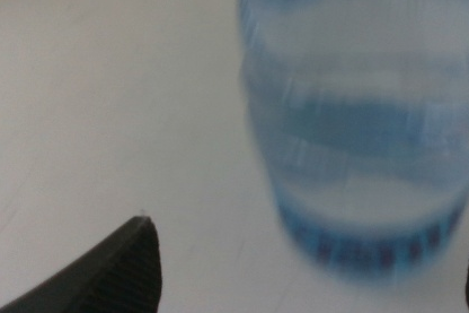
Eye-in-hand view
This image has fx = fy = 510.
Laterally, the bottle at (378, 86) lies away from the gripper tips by 0.04m right.
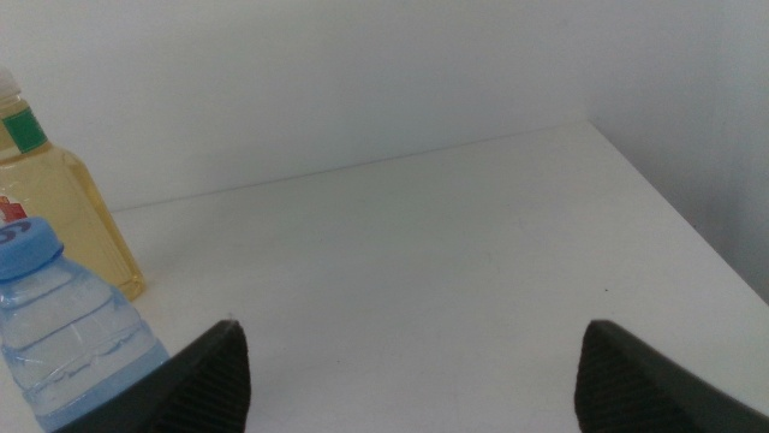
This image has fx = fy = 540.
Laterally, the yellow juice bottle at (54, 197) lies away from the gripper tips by 0.26m left.
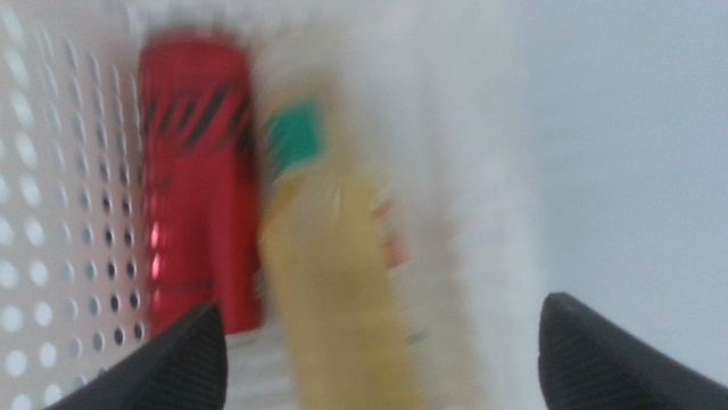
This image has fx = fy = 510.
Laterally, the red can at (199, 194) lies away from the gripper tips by 0.08m left.
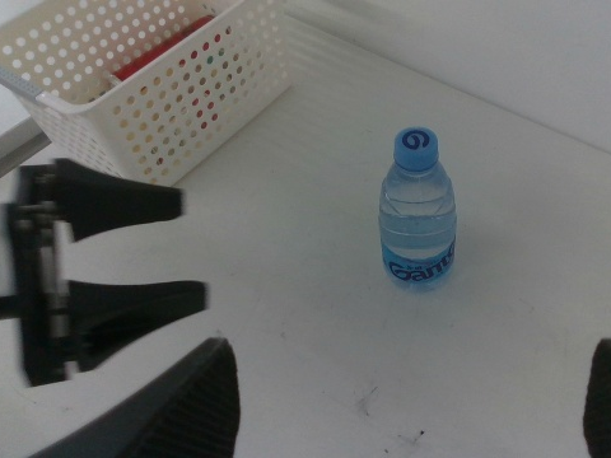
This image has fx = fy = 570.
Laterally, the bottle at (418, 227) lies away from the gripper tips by 0.02m right.
